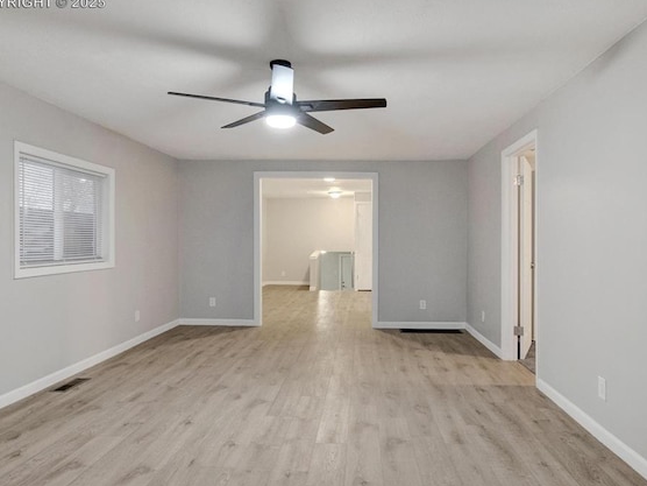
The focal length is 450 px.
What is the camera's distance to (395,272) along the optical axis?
6.14m

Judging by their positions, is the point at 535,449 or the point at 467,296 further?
the point at 467,296

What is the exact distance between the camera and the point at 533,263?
16.0 ft

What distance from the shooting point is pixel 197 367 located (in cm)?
425

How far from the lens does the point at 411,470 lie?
7.63ft

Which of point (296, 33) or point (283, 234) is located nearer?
point (296, 33)

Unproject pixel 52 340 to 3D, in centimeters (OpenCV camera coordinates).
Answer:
(-225, 82, 379)

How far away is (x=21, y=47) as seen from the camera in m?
2.68

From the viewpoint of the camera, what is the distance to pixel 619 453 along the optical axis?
244 centimetres

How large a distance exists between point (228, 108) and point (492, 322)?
11.5 ft

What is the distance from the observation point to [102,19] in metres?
2.34

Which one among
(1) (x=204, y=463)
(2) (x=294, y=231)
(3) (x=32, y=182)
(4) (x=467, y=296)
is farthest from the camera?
(2) (x=294, y=231)

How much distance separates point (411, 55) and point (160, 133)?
3.02 metres

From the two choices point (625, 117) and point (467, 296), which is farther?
point (467, 296)

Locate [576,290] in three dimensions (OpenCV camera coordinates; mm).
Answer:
(1716, 323, 2986)

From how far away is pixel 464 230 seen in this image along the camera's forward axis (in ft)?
19.9

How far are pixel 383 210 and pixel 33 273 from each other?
13.4 ft

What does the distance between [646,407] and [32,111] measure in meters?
4.50

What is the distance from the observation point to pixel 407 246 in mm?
6108

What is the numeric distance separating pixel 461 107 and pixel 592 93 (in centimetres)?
111

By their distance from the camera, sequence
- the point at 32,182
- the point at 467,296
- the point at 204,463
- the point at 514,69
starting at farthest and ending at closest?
1. the point at 467,296
2. the point at 32,182
3. the point at 514,69
4. the point at 204,463

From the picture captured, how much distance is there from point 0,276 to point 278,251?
8869 mm

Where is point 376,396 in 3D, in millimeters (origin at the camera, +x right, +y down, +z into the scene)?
(411, 1188, 3444)
